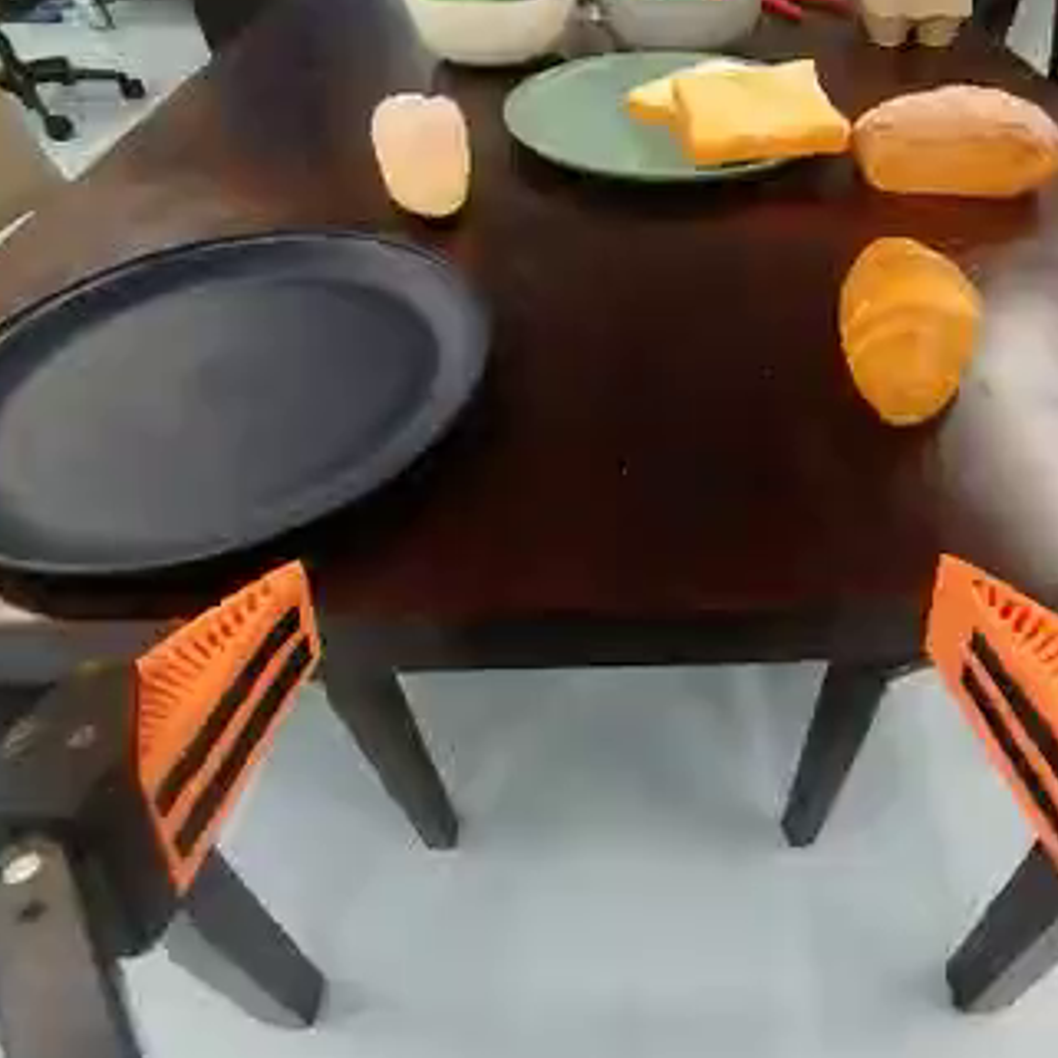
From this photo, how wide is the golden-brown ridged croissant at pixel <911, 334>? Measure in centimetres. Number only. 6.1
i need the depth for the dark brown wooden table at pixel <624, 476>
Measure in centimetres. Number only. 33.1
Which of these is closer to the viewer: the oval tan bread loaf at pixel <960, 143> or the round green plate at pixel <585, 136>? oval tan bread loaf
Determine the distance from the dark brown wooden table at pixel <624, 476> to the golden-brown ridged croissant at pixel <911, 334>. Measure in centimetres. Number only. 14.4
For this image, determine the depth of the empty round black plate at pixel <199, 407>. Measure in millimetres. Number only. 364
